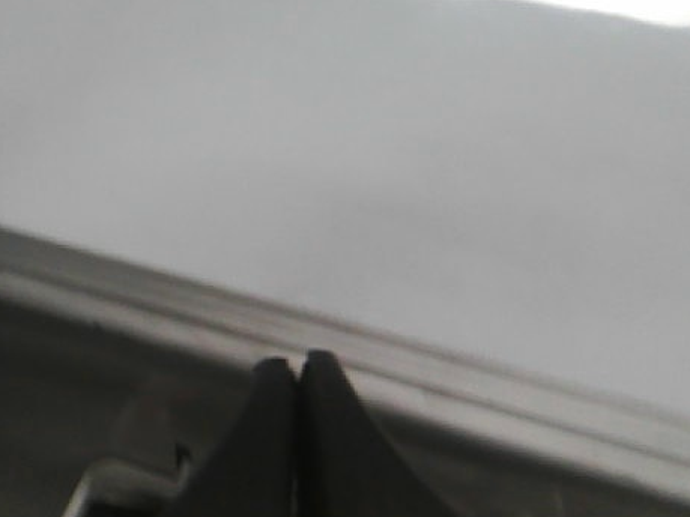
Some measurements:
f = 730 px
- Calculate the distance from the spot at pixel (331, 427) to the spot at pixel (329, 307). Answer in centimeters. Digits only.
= 11.7
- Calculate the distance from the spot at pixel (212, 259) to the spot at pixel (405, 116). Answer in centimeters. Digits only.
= 6.9
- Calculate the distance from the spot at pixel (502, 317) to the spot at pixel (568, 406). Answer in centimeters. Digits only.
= 3.1
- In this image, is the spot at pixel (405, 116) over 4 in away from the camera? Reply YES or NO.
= YES
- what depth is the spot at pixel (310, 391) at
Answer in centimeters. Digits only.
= 10.0
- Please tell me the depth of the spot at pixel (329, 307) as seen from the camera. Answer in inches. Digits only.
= 8.2
